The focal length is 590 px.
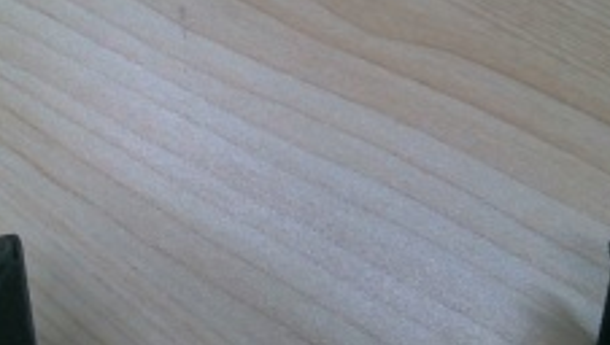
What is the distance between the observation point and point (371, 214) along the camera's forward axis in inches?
4.34

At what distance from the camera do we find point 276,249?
10.5 centimetres

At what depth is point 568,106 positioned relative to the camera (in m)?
0.126

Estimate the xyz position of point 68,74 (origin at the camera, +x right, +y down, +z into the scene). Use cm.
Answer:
(-5.0, -2.1, 12.3)

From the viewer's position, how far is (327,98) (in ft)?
0.405

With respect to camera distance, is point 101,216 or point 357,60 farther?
point 357,60

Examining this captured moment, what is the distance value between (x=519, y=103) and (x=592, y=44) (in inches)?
1.00

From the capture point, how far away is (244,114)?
0.120m

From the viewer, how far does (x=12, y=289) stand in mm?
73

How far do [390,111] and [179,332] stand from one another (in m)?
0.061

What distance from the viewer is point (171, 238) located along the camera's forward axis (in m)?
0.105

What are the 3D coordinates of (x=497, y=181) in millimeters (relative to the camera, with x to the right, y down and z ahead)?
(37, 2, 115)

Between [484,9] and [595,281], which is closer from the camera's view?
[595,281]

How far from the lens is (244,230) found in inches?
4.21

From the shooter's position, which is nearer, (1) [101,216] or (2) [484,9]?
(1) [101,216]

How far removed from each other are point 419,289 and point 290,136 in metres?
0.039

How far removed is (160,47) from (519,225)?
0.082 m

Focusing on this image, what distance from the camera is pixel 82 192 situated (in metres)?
0.109

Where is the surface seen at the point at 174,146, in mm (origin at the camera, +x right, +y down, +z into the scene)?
(-26, -5, 115)

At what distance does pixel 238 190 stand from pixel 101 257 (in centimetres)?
2.8

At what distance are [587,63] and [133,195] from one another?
0.100 metres
